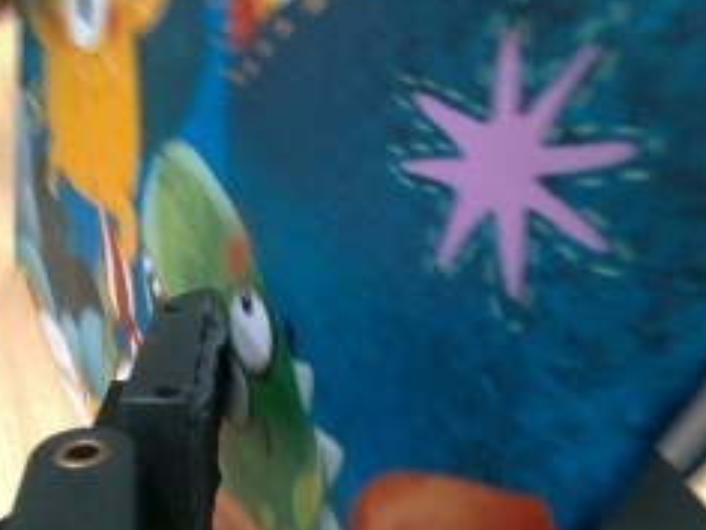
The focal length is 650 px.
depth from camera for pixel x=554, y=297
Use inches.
2.7 inches.
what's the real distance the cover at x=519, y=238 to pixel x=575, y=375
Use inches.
Somewhere around 0.6 inches.
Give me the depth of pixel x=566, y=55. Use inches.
2.6 inches.
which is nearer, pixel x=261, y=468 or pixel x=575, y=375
That would be pixel x=575, y=375.
